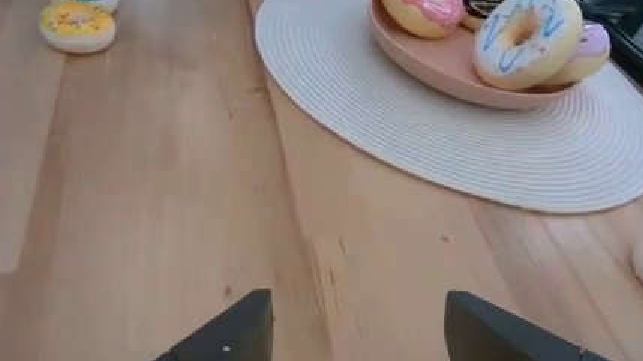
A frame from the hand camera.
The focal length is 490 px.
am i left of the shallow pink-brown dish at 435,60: yep
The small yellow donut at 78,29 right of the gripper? nope
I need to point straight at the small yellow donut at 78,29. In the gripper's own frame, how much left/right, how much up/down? left by 17.5 cm and up by 6.7 cm
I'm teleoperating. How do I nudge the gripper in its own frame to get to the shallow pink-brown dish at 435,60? right by 8.4 cm, up by 4.5 cm and forward by 33.4 cm
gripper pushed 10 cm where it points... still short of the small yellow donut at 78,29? yep
